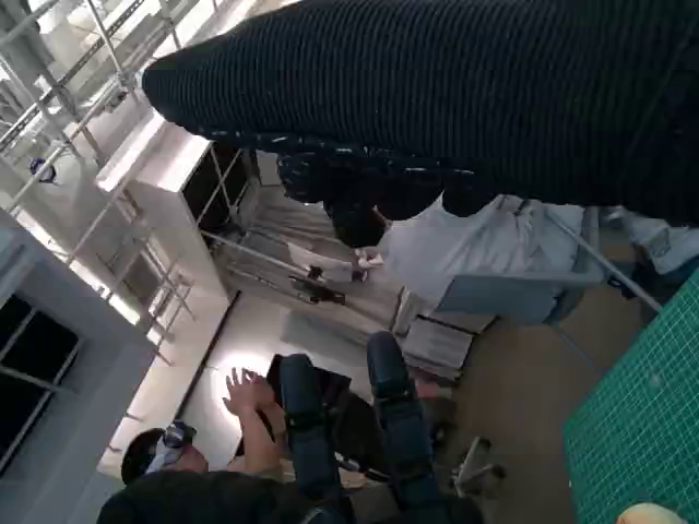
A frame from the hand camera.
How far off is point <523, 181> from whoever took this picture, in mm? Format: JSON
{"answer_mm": 76}
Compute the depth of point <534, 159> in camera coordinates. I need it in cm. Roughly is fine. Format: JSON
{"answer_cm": 7}
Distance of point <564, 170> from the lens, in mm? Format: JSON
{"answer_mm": 71}
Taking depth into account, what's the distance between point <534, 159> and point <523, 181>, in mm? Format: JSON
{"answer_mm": 5}
